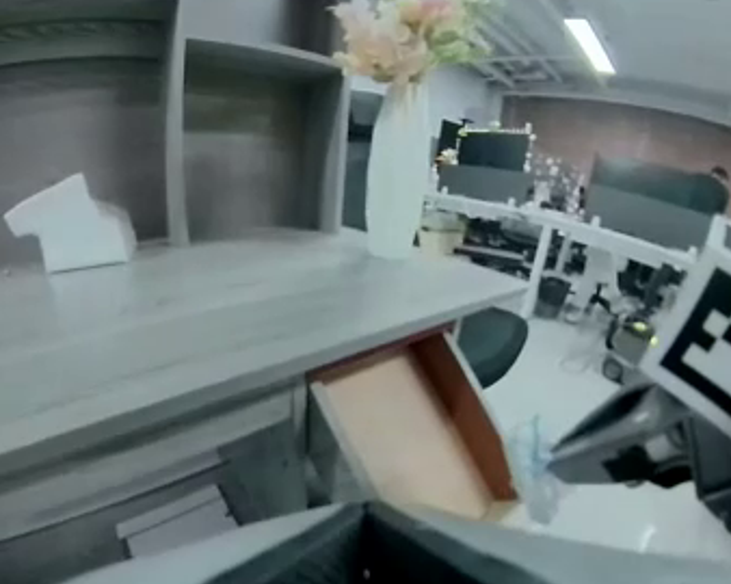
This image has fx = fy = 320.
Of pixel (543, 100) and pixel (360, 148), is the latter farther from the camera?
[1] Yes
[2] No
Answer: 2
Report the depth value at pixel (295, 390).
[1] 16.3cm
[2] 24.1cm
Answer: 2
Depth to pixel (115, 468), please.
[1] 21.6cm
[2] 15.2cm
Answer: 2
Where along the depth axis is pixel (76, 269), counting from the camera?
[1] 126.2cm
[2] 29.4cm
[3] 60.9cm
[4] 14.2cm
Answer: 2
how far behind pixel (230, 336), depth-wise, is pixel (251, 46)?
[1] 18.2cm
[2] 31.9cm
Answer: 1
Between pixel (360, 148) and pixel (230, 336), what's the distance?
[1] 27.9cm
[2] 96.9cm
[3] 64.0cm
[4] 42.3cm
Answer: 2
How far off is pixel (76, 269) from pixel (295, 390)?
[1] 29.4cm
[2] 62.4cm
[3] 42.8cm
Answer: 1
